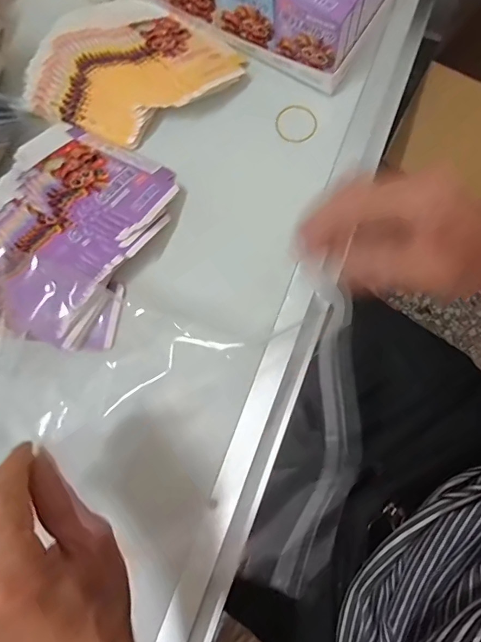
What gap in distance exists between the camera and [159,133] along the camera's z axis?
17.08 inches

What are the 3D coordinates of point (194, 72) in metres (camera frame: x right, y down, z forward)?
(-0.043, -0.250, 0.405)

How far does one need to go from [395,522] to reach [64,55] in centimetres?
54.6

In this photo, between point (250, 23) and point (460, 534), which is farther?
point (250, 23)

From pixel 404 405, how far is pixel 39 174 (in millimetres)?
425

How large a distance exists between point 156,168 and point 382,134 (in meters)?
0.252

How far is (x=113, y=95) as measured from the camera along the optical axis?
41.3 centimetres

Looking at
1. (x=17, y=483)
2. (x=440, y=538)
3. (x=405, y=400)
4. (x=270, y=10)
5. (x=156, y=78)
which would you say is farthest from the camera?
(x=405, y=400)

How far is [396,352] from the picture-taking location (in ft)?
1.467

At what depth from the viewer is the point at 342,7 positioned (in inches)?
12.61

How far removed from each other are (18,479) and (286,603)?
0.950 feet

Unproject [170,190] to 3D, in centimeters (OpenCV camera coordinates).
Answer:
(-6.5, -12.8, 40.4)

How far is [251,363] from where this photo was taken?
0.393 metres

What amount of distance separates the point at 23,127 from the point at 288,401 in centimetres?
39.5

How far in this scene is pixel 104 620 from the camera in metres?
0.258

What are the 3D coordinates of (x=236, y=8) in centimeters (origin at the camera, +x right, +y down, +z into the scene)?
(-0.1, -29.6, 37.2)

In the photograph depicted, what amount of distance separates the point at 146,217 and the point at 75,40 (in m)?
0.211

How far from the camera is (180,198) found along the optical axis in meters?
0.410

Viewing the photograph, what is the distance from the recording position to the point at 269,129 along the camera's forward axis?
42.1cm

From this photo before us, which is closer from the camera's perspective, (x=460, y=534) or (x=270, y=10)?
(x=460, y=534)

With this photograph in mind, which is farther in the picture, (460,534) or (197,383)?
(197,383)

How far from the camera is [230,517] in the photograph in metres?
0.381

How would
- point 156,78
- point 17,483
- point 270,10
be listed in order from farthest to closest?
point 156,78
point 270,10
point 17,483
